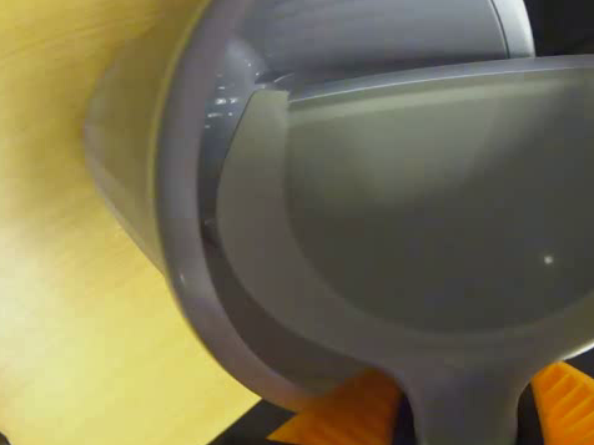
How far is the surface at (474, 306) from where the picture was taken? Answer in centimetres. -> around 14.4cm
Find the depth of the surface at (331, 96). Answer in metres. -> around 0.181m
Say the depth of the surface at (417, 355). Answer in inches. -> around 5.2in
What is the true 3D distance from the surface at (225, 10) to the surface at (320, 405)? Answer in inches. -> around 5.1in
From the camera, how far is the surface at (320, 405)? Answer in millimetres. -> around 114mm
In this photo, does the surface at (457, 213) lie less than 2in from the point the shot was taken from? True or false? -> false
